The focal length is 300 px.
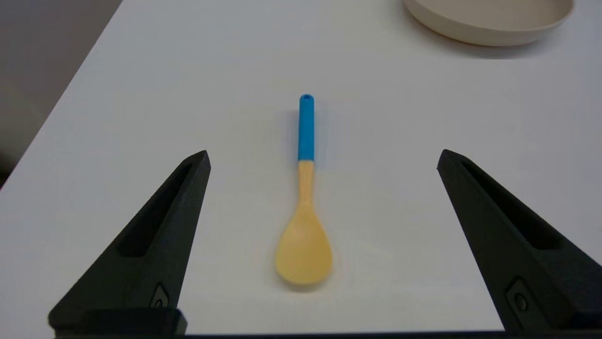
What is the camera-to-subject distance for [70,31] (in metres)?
0.572

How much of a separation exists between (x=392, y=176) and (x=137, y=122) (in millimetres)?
256

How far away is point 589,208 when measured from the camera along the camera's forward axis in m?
0.251

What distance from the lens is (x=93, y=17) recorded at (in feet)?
1.811

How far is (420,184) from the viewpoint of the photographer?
0.864 ft

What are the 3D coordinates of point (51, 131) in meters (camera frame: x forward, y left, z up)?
(0.299, 0.253, 0.042)

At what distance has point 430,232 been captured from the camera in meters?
0.239

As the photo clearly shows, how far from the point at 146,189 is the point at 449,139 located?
0.926ft

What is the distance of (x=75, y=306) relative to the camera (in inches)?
2.40

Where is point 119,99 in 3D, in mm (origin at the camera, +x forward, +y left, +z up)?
(323, 199, 79)

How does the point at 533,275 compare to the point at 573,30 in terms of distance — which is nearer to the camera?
the point at 533,275

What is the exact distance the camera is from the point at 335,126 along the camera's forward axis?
30.1 cm

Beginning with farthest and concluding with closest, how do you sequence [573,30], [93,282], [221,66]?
[573,30]
[221,66]
[93,282]

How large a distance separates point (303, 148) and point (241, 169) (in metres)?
0.059

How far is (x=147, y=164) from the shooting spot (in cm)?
27.7

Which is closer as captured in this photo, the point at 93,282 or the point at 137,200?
the point at 93,282

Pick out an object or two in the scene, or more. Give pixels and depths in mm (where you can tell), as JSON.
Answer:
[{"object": "spoon", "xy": [304, 198], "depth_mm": 249}, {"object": "dish", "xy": [489, 21]}]

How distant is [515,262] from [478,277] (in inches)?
6.64
